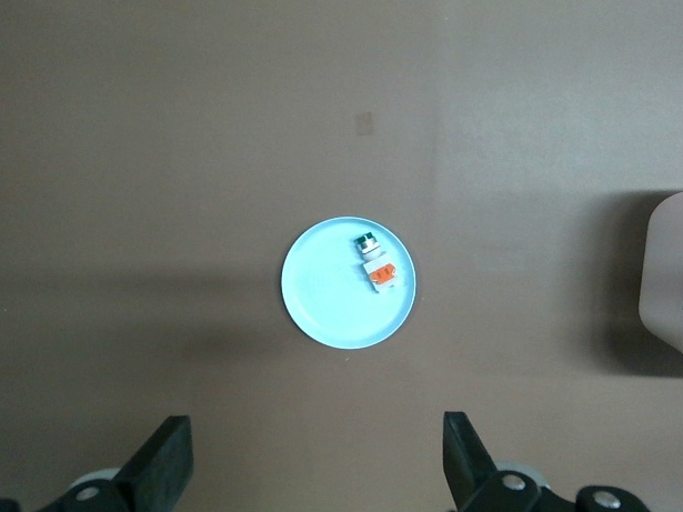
(1) What is the distance between the camera and the plate at (321, 300)?
A) 1.202 m
B) 0.602 m
C) 0.302 m
D) 2.399 m
Solution: B) 0.602 m
(2) what is distance of the table at (317, 454) to the camera
A) 0.284 m
B) 0.962 m
C) 0.426 m
D) 0.640 m
Solution: D) 0.640 m
(3) Which is at a greater distance from the camera, point (404, 52) or point (14, 435)?
A) point (404, 52)
B) point (14, 435)
Solution: B) point (14, 435)
(4) What is the depth value of point (277, 36)?
A) 0.143 m
B) 0.355 m
C) 0.225 m
D) 0.560 m
Solution: D) 0.560 m
